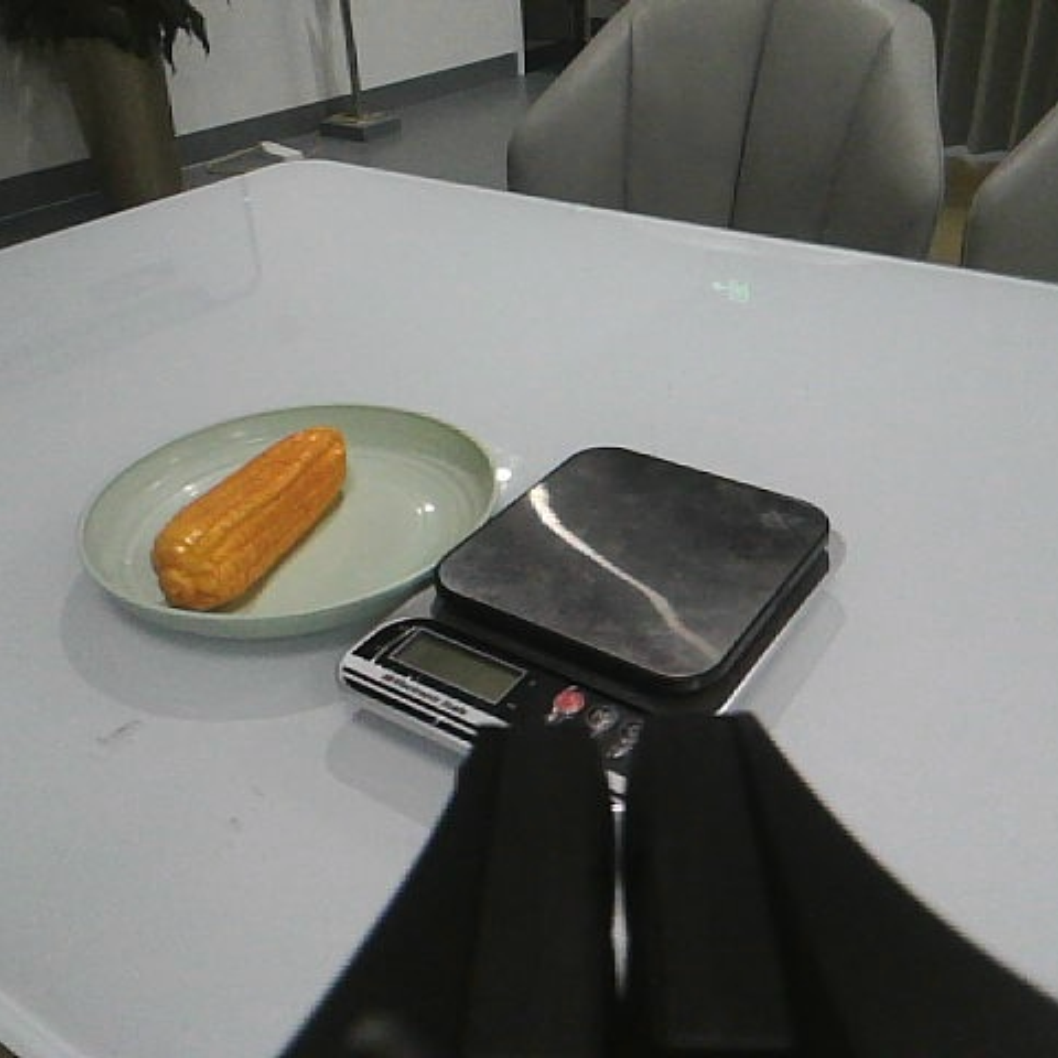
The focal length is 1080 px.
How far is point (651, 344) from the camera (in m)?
0.75
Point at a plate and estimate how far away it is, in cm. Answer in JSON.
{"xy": [417, 490], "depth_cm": 57.5}
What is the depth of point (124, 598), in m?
0.47
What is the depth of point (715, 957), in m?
0.08
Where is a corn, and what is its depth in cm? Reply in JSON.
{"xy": [232, 534], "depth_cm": 48.4}
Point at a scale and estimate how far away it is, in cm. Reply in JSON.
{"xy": [624, 596], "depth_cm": 44.2}
